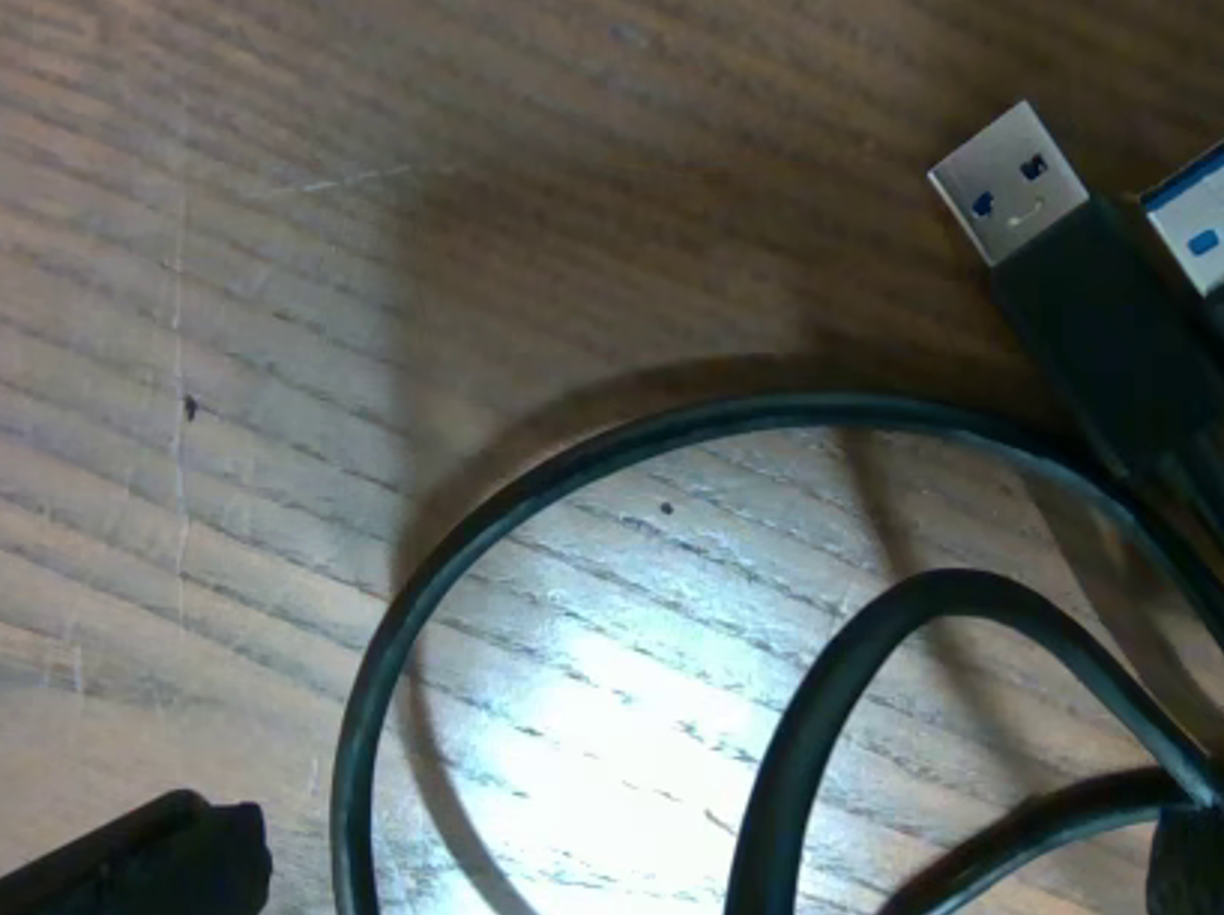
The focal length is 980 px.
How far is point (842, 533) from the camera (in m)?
0.118
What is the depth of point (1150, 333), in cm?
10.2
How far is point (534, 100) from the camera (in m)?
0.105
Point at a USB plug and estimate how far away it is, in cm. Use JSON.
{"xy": [1093, 312], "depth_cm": 10.2}
